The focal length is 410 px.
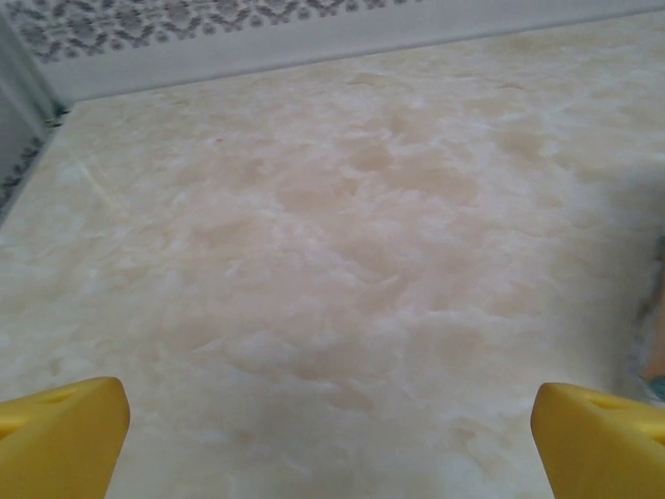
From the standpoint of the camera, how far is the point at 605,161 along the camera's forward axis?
0.33 metres

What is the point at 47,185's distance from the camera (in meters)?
0.41

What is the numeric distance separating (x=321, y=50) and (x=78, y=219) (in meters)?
0.36

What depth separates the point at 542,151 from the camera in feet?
1.15

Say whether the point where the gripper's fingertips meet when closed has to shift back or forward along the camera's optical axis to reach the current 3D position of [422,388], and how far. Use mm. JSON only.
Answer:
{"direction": "forward", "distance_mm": 142}

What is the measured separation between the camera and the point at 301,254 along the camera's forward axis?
12.25 inches

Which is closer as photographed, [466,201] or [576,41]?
[466,201]

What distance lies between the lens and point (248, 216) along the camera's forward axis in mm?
345

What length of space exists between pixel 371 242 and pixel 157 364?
6.76 inches

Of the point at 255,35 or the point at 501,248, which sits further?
the point at 255,35

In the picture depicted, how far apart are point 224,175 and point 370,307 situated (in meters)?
0.20

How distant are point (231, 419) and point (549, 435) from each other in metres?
0.19

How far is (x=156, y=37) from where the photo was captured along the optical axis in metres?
0.51

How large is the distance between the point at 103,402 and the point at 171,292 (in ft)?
0.75

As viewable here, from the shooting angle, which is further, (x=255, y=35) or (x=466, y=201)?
(x=255, y=35)

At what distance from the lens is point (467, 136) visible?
0.38m

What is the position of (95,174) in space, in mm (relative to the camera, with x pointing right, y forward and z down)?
(-235, 413, -80)

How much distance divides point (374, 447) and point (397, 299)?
0.312 ft

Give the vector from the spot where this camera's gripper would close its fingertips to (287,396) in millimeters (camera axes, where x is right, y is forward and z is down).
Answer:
(-24, 149, 51)

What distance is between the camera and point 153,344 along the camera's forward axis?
0.908ft

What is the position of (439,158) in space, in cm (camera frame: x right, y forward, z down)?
(10.1, 36.2, -8.4)

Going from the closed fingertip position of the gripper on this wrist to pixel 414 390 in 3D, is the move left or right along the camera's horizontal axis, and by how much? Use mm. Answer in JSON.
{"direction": "right", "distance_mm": 50}

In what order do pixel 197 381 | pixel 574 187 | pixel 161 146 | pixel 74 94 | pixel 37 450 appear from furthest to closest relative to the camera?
1. pixel 74 94
2. pixel 161 146
3. pixel 574 187
4. pixel 197 381
5. pixel 37 450

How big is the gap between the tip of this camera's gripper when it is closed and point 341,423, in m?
0.15

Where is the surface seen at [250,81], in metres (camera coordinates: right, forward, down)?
(-0.091, 0.494, -0.208)

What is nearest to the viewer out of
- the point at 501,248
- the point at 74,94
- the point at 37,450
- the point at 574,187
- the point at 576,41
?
the point at 37,450

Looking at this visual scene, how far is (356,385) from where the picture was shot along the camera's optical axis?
242mm
